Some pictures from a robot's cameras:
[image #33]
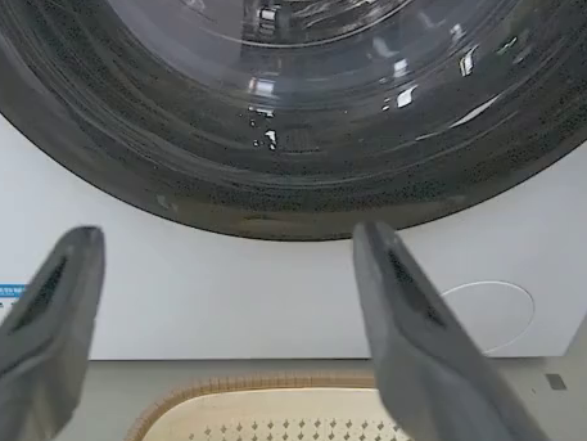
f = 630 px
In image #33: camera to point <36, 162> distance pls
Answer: Approx. 0.47 metres
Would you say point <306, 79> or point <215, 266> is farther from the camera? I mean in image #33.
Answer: Point <215, 266>
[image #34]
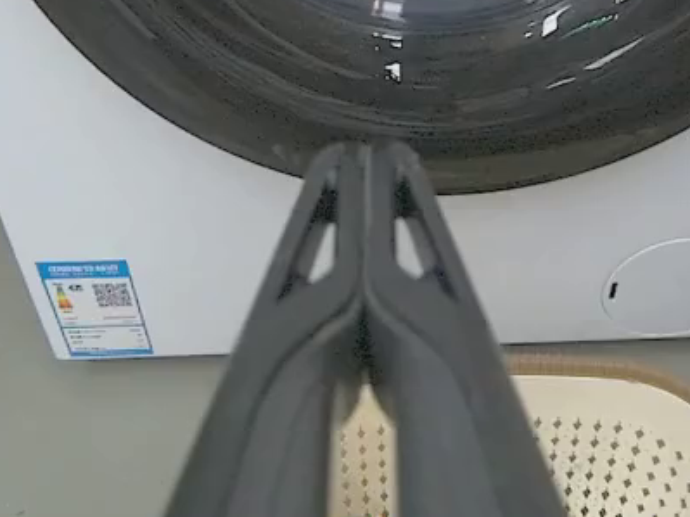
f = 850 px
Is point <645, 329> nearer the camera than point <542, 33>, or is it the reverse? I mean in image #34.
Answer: Point <542, 33>
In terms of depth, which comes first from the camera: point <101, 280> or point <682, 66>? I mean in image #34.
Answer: Point <682, 66>
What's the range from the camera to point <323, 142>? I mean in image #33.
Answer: Approx. 0.45 metres
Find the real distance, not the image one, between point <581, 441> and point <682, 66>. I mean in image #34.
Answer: Approx. 0.26 metres
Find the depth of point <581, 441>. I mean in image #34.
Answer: Approx. 0.57 metres
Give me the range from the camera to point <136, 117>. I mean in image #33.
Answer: Approx. 0.43 metres
